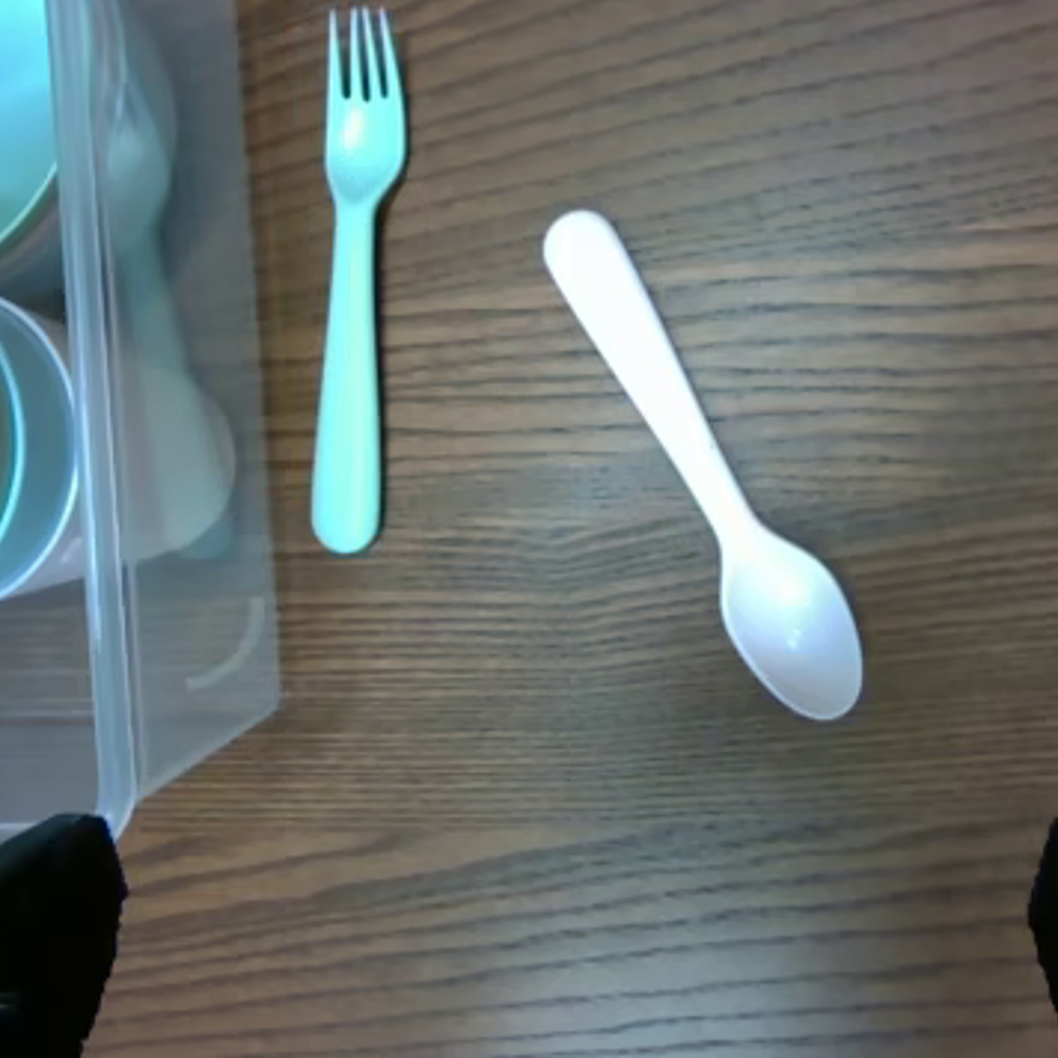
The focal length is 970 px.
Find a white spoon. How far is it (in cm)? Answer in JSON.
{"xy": [786, 607], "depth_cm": 26.6}
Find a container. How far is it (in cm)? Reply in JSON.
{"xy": [117, 658], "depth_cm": 21.1}
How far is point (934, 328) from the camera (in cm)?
26.5
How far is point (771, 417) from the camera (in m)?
0.275
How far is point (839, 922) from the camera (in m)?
0.277
